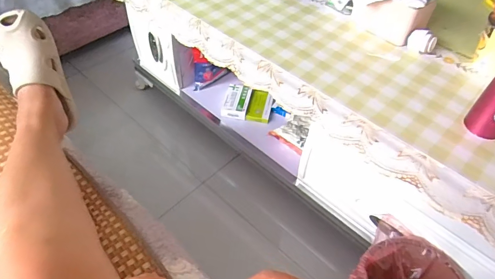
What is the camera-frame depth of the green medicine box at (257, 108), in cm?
117.7
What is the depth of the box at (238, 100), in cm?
118.5
